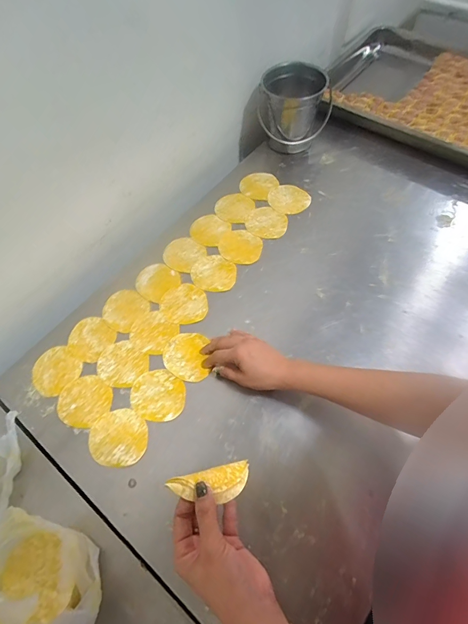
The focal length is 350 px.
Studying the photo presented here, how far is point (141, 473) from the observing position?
488 millimetres

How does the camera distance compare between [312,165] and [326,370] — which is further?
[312,165]

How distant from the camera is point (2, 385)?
564 millimetres

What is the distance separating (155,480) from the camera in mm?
482

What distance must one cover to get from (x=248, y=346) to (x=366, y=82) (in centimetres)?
97.7

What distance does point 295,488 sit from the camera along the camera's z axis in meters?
0.47

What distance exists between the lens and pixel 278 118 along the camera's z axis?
731mm

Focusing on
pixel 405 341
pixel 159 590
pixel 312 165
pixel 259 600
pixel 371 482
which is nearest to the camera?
pixel 259 600

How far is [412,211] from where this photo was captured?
2.267 ft

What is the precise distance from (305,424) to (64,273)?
50.1 cm

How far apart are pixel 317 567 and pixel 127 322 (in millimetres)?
448

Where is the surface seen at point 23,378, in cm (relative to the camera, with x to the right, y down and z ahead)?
(-34.2, 10.9, 56.7)

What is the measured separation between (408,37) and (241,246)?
29.42 inches

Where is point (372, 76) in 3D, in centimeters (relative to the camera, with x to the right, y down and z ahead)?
(40.1, -68.0, 101.0)

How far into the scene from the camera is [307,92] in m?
0.72

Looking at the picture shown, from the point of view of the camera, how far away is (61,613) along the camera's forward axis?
37.5 centimetres

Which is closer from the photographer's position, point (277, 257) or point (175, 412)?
point (175, 412)

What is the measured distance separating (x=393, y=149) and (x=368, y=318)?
17.09 inches

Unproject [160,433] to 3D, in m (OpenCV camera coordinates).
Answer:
(-0.107, 0.178, 0.511)

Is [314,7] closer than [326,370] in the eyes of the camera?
No

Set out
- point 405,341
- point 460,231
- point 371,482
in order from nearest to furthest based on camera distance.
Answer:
point 371,482, point 405,341, point 460,231

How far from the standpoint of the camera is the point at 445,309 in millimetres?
575

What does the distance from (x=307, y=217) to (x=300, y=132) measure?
0.649 ft
